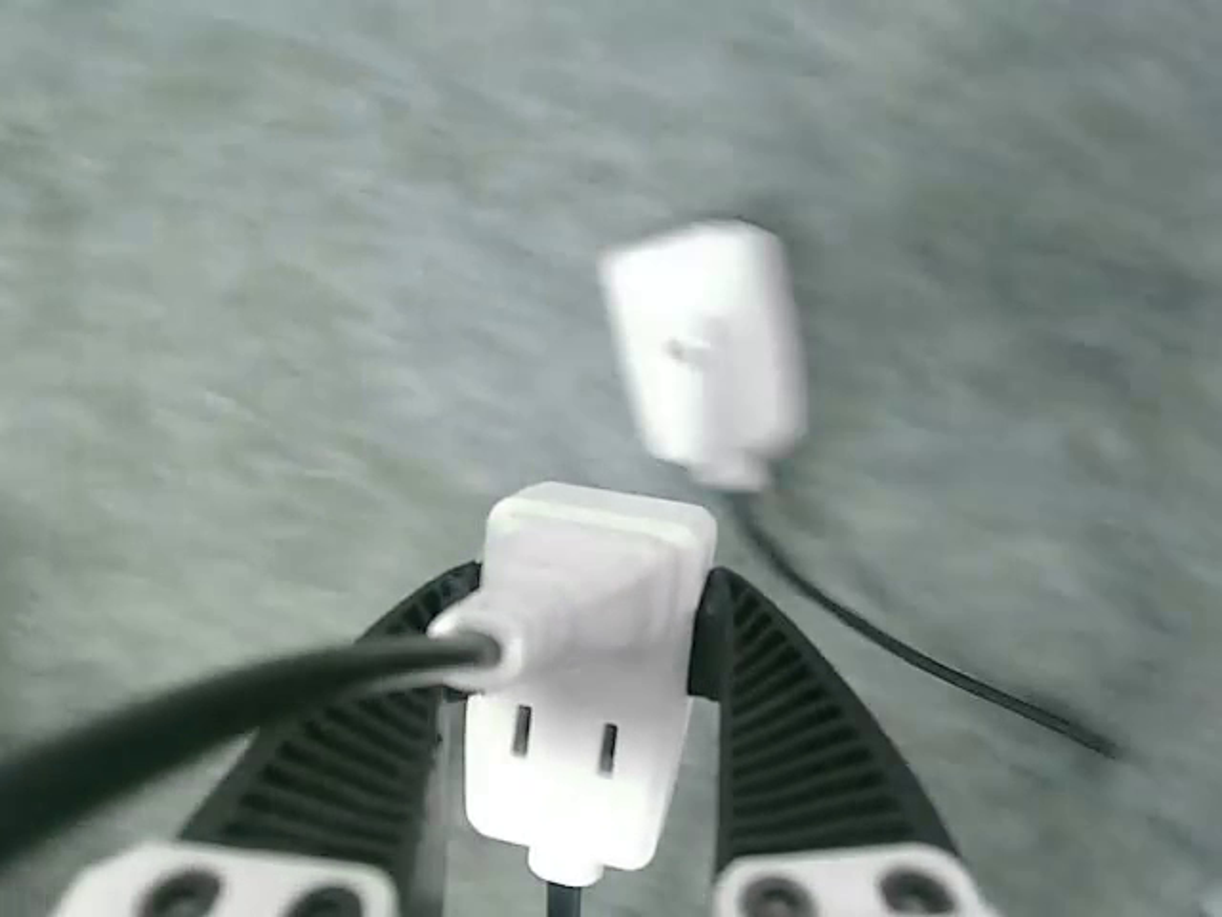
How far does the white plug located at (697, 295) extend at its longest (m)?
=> Around 0.064 meters
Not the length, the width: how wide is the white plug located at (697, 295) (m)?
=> Around 0.042 meters
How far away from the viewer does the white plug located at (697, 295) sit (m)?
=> Around 0.193 meters
